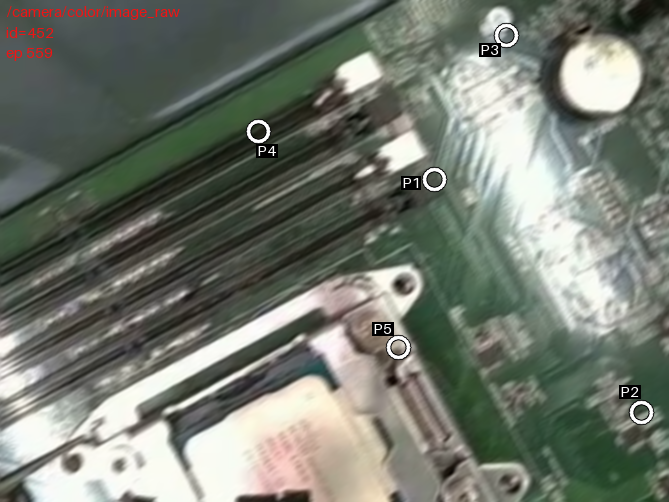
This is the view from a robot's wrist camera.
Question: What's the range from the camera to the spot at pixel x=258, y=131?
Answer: 18.4 centimeters

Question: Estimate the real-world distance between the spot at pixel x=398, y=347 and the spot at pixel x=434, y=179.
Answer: 4.2 centimeters

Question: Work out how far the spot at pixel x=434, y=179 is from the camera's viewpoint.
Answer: 17.4 centimeters

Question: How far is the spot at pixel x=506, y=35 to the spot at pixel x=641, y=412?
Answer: 10.0 centimeters

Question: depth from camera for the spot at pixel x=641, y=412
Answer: 19.9 centimeters

